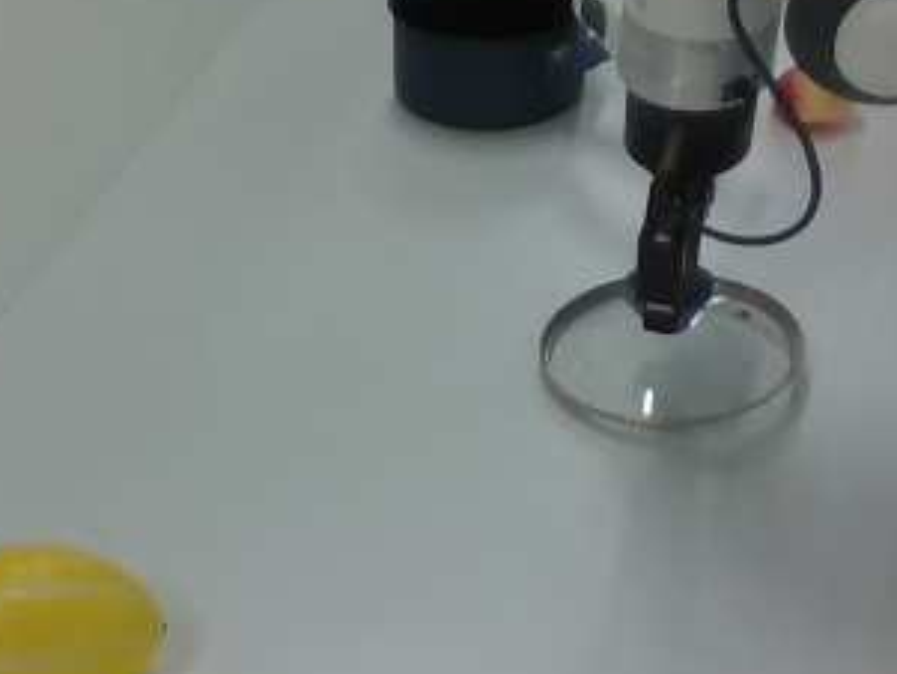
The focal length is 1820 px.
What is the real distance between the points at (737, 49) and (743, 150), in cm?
8.8
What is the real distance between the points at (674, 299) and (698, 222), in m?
0.049
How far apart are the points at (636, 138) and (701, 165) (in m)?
0.041
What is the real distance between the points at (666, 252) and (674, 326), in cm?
9.2
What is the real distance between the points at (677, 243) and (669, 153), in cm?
5.3
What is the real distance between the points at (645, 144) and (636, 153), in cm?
1.3
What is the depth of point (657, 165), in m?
1.073
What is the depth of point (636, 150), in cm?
108.2
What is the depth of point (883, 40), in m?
0.882
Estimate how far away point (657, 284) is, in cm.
111.3
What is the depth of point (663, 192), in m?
1.083
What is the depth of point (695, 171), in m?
1.067
